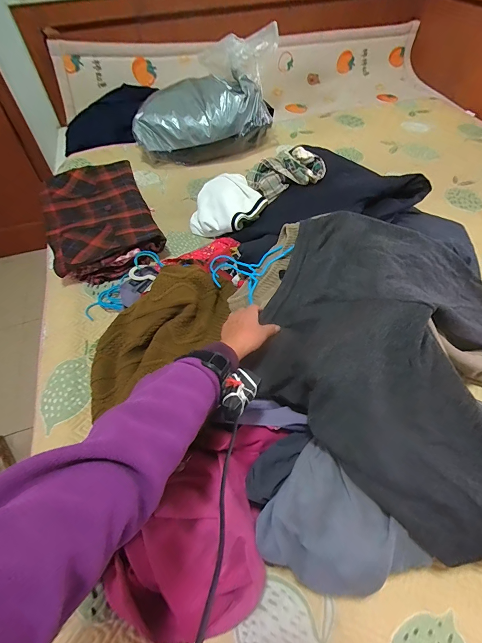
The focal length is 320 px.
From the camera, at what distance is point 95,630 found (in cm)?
45.8

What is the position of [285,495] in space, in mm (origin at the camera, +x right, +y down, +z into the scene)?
(64, 249, 454)

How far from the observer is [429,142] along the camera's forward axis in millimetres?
1373

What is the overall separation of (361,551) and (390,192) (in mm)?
750

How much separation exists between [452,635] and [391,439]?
314 mm

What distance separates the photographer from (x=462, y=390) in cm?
45.7

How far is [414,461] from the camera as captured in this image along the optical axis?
43.7 centimetres

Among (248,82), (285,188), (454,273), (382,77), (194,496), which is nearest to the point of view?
(194,496)

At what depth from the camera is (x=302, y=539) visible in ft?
1.433

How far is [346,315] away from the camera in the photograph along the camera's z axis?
1.737ft

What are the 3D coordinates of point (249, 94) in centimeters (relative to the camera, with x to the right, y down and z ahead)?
(3.1, -83.4, 116.4)

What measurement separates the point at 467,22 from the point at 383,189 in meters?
1.514

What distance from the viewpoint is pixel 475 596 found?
1.621 ft

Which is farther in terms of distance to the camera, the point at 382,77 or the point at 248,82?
the point at 382,77

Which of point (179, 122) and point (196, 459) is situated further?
point (179, 122)

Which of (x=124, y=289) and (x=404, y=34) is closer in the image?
(x=124, y=289)

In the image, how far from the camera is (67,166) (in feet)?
4.349

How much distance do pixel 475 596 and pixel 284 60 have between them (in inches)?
84.02

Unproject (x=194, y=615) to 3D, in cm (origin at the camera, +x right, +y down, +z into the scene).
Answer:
(-6.6, 41.3, 44.6)

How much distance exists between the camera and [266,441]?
51.8 cm

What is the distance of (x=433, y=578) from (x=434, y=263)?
54.7 centimetres

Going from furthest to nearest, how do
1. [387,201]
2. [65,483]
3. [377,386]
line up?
[387,201] → [377,386] → [65,483]

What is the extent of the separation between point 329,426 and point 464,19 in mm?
2139
